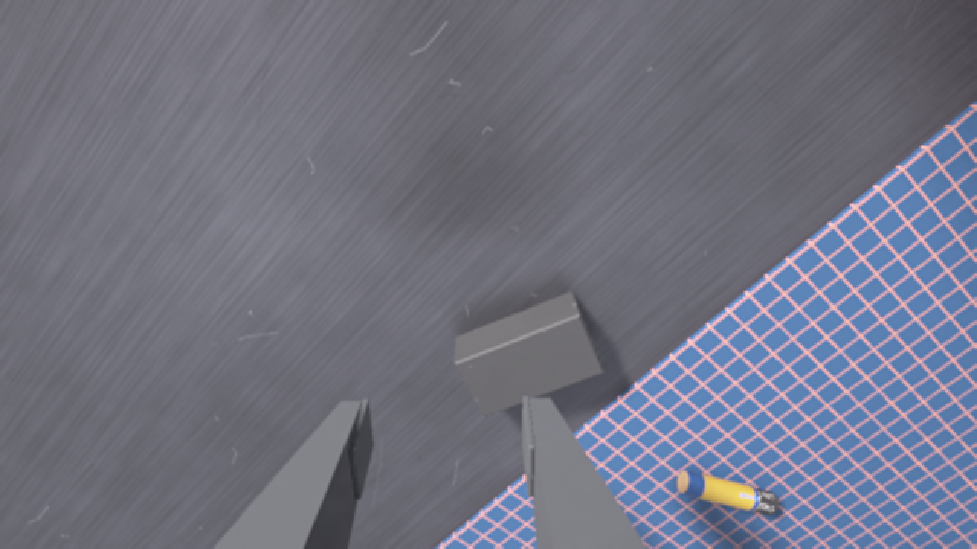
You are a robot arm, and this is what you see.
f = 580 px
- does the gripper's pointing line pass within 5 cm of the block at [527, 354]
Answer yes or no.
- yes
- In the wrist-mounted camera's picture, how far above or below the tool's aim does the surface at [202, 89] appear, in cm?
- up by 7.2 cm
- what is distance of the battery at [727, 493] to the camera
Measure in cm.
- 25.6 cm
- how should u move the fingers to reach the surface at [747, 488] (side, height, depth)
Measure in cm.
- right by 12.7 cm; down by 9.8 cm; forward by 7.5 cm
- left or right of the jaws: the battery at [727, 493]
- right
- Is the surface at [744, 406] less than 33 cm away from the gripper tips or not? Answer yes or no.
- yes
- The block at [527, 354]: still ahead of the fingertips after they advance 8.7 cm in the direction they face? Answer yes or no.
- no
